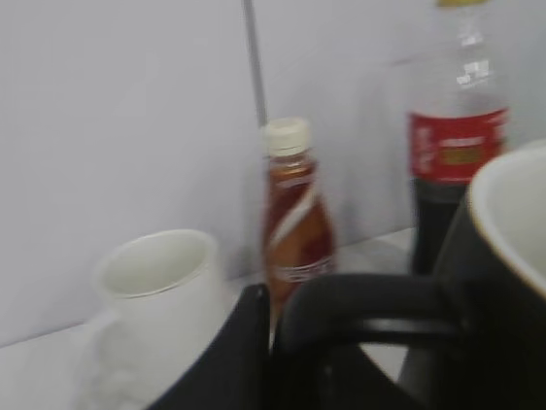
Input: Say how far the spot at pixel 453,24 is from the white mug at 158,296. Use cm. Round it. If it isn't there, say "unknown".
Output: Roughly 24 centimeters in a straight line.
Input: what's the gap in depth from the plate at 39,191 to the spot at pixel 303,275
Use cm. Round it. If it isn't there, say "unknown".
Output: unknown
